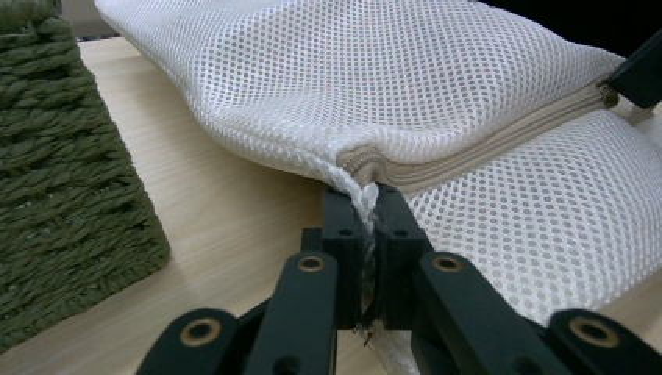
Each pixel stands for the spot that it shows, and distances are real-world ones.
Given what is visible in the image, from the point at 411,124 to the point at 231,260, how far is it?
0.370ft

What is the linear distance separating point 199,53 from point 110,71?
21.6 centimetres

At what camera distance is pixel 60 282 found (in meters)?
0.135

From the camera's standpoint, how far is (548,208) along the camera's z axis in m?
0.127

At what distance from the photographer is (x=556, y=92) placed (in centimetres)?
16.9

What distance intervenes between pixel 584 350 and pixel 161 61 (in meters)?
0.234

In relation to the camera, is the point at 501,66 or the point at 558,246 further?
the point at 501,66

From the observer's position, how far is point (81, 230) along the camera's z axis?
0.132m

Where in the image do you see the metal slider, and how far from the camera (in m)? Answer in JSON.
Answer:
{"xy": [606, 96], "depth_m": 0.184}

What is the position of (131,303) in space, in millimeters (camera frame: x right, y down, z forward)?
(-91, 53, 154)

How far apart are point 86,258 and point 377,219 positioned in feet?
0.408

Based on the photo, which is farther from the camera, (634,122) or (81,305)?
(634,122)

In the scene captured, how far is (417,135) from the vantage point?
13.0 centimetres

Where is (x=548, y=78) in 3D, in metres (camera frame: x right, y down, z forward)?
(0.106, -0.053, 0.164)

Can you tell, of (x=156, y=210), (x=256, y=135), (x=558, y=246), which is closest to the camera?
(x=558, y=246)

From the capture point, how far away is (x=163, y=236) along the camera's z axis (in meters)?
0.159

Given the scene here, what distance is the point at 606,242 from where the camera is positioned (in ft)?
0.376

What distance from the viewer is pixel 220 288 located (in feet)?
0.538
